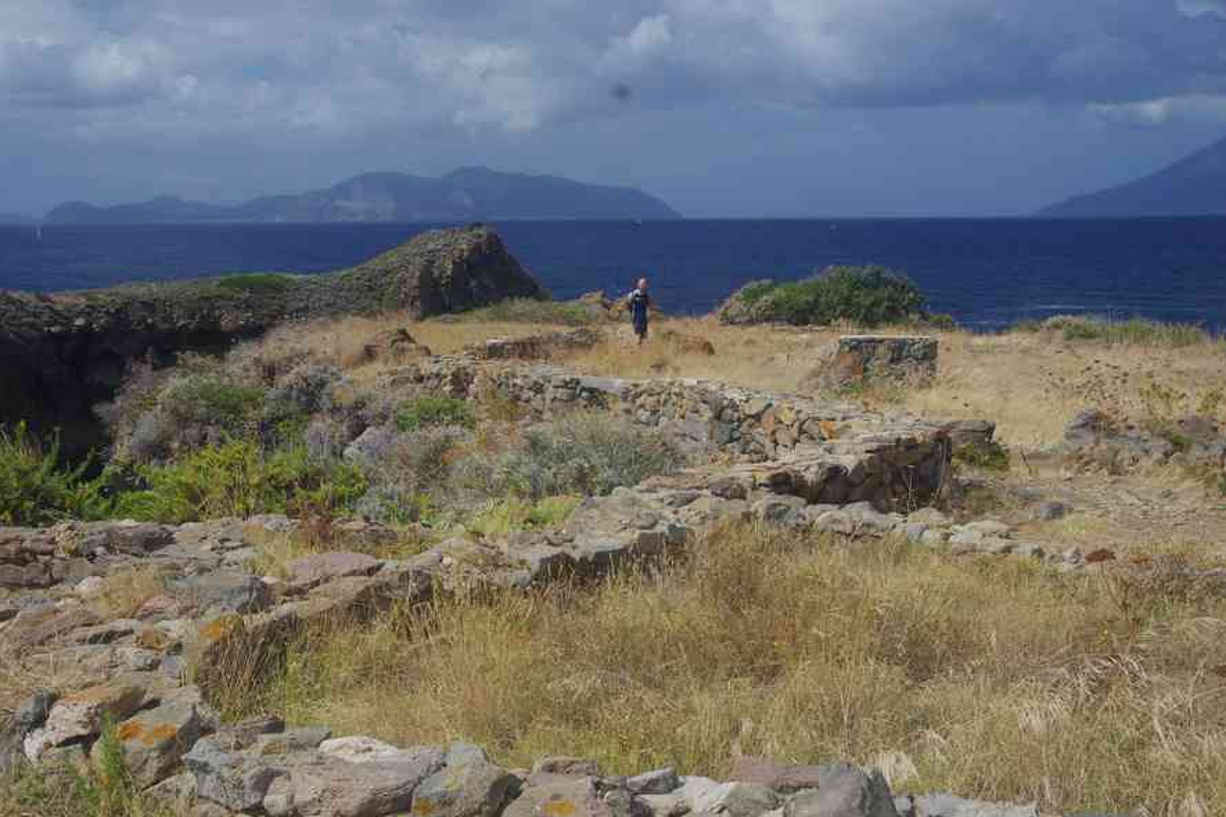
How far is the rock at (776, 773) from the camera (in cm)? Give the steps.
Edge pixels: (731, 771), (818, 781)
Actual span ~ 27.0 cm
Apparent span = sqrt((818 - 731)**2 + (781 - 771)**2) = 88 px
Focal length ~ 1540 px
Depth = focal length * actual span / apparent span = 1540 * 27.0 / 88 = 472.5 cm
